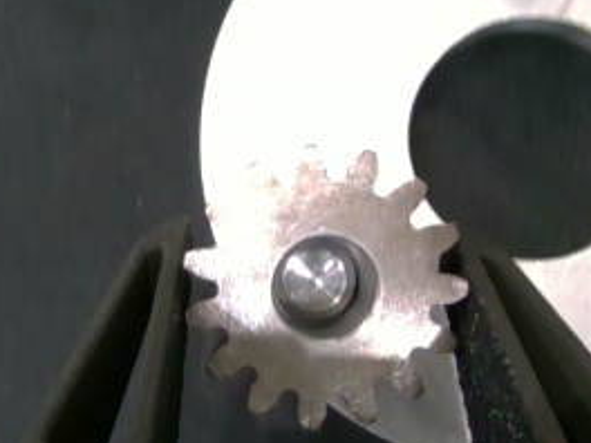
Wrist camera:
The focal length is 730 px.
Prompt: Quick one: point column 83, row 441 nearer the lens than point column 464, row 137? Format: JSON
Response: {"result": true}

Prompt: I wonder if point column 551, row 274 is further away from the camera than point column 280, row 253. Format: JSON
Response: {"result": true}

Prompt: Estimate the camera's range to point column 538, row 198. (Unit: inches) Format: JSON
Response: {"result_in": 6.3}

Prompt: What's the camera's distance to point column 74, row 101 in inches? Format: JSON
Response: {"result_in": 6.5}

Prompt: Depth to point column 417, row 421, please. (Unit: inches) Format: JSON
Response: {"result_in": 5.9}

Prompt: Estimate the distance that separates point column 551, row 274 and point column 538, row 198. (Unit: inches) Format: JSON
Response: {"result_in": 0.7}

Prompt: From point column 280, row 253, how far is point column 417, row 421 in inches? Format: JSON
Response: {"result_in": 2.5}

